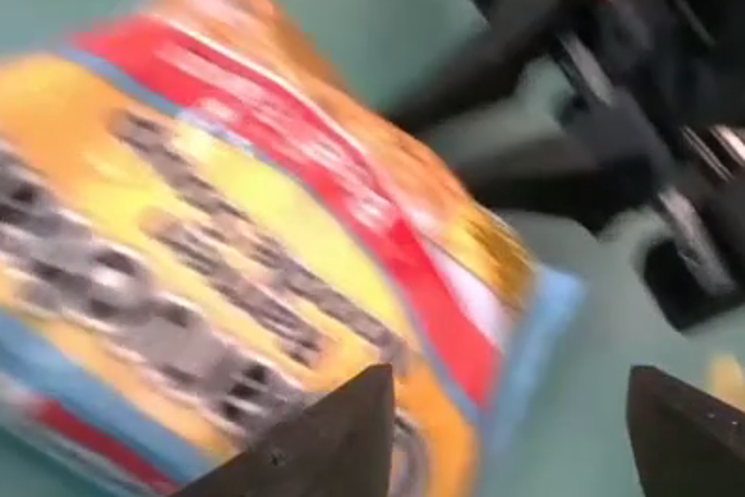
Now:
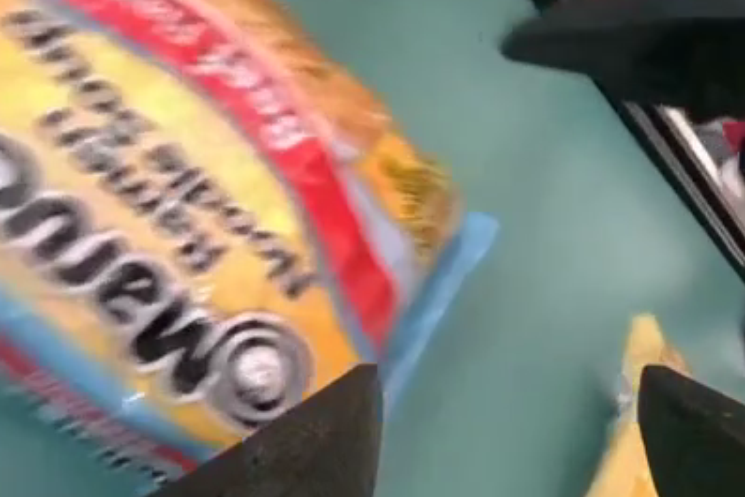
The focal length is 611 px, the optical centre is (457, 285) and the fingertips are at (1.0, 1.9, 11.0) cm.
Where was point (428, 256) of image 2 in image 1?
[519, 318]
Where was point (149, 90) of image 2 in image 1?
[246, 182]
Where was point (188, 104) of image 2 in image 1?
[284, 192]
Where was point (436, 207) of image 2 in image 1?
[521, 270]
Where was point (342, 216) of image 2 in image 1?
[436, 289]
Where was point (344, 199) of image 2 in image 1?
[436, 272]
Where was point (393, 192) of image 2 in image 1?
[480, 256]
